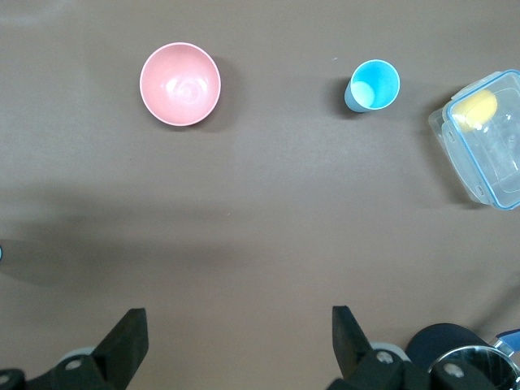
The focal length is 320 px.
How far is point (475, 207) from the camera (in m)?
0.57
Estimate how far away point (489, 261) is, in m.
0.58
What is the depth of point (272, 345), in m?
0.61
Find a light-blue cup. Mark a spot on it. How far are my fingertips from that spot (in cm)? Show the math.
Where the fingertips would meet: pixel (241, 310), depth ≈ 16.4 cm
Light-blue cup: pixel (372, 89), depth ≈ 54.9 cm
Ahead = object depth − fingertip depth = 54.9 − 16.4 = 38.5 cm
Right of the fingertips ≈ 20.5 cm
Down from the fingertips ≈ -24.7 cm
Distance = √(ahead² + right² + down²) = √(38.5² + 20.5² + (-24.7)²) = 50.1 cm
